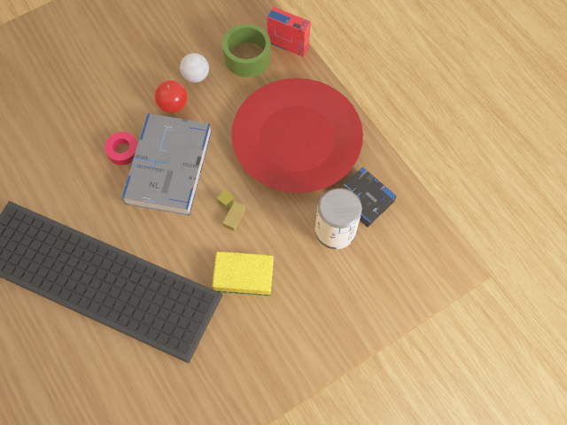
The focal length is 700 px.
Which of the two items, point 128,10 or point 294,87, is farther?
point 128,10

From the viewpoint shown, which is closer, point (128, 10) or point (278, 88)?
point (278, 88)

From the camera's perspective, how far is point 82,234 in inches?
49.09

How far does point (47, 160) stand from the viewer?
1.32m

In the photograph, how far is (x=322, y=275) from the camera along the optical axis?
123.3 centimetres

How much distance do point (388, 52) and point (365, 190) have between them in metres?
1.07

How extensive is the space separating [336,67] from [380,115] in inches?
8.54

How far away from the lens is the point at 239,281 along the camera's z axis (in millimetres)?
1196

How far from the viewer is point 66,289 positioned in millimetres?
1203

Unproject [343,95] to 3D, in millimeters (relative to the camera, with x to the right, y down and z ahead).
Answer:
(117, -229, 1356)

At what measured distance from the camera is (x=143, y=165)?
1.28m

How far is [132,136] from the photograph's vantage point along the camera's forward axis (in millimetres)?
1320

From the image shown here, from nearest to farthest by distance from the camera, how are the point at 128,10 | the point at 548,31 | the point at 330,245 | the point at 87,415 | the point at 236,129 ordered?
the point at 87,415 < the point at 330,245 < the point at 236,129 < the point at 128,10 < the point at 548,31

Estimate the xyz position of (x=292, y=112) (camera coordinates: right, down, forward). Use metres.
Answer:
(0.018, -0.197, 1.361)

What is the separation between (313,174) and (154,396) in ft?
1.59

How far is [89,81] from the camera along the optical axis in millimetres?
1391

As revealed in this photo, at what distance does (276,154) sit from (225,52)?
0.754 feet
